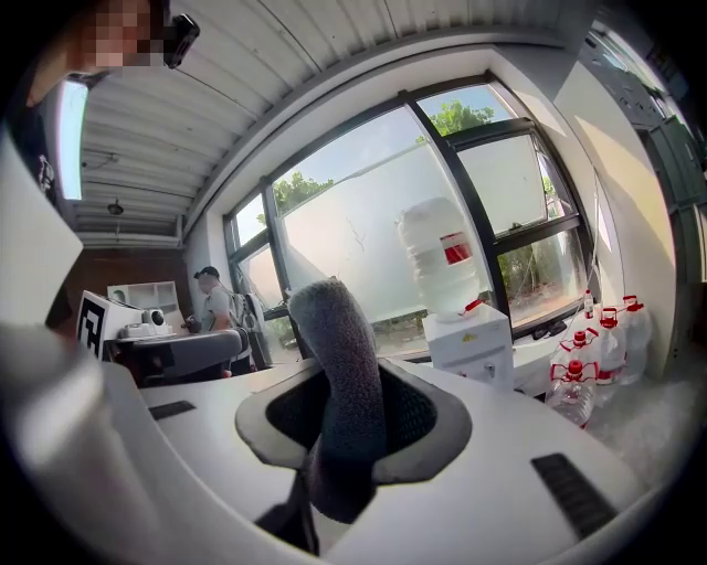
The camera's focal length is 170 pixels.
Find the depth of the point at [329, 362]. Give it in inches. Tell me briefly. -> 2.9 inches, roughly.
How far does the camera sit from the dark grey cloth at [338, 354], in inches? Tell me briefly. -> Depth: 2.8 inches.
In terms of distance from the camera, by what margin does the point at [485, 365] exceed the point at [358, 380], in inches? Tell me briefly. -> Estimated 16.2 inches.
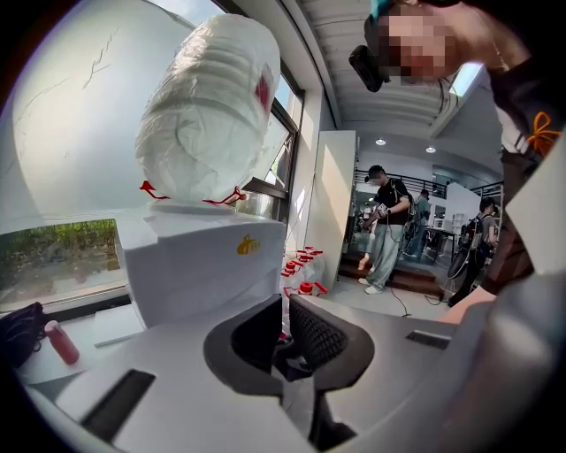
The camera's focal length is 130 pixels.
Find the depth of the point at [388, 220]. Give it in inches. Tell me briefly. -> 56.5 inches, roughly.
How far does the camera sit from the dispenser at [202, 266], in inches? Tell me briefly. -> Depth: 4.9 inches.
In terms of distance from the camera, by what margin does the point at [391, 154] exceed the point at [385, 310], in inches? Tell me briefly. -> Estimated 135.9 inches.
